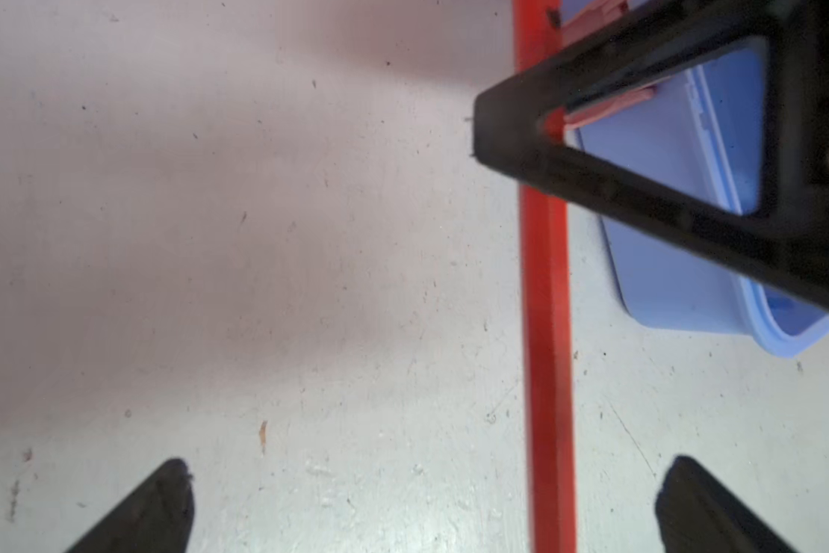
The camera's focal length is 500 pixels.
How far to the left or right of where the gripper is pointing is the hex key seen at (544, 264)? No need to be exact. 3 cm to the right
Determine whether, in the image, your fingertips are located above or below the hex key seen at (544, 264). below
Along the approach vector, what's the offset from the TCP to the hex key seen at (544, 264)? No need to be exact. 4 cm
